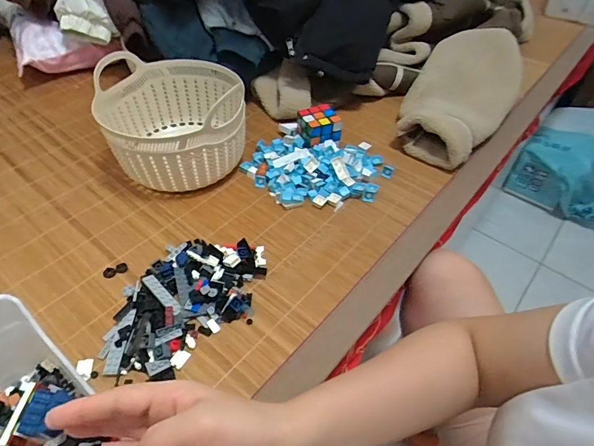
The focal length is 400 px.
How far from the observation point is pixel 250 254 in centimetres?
54.9

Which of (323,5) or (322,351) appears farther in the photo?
(323,5)

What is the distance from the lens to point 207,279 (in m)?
0.531

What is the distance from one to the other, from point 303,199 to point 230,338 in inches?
9.82

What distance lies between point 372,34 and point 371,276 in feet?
1.869

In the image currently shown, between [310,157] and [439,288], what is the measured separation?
29.1cm

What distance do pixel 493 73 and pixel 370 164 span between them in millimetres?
435

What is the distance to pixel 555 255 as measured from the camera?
1.217m

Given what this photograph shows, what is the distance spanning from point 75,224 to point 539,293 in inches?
47.12

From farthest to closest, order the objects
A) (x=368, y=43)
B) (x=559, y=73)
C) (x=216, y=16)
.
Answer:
(x=559, y=73) > (x=368, y=43) > (x=216, y=16)

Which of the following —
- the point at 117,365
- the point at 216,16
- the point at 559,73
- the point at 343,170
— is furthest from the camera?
the point at 559,73

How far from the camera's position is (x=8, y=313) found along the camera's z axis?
15.44 inches

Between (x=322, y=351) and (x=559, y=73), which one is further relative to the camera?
(x=559, y=73)

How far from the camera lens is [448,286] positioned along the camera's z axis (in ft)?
1.851

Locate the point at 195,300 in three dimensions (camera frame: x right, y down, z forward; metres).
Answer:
(-0.125, 0.096, 0.499)

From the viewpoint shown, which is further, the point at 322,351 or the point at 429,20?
the point at 429,20

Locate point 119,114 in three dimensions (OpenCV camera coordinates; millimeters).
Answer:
(-299, -183, 680)

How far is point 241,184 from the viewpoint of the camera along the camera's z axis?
672 mm

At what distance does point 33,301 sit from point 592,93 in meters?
1.604

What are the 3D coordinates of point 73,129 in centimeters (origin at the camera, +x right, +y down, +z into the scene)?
(-42.2, -17.7, 76.5)

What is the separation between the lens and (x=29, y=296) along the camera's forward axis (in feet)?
1.716

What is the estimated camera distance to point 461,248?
124.1 centimetres

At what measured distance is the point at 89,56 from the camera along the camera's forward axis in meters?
0.884
